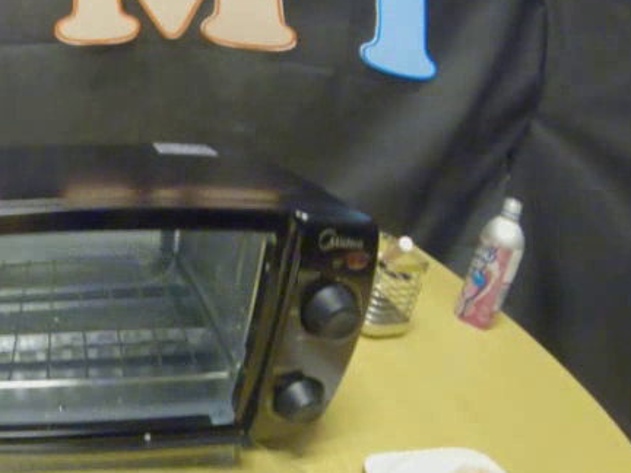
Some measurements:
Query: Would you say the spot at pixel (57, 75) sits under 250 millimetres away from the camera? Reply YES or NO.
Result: NO
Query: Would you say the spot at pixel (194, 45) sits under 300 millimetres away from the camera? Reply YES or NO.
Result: NO
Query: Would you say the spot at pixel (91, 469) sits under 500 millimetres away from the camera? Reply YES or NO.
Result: YES
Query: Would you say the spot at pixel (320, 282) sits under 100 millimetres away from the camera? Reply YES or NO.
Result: NO
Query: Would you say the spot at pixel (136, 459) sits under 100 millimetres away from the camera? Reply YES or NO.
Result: NO
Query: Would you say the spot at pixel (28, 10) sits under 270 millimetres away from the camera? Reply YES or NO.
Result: NO
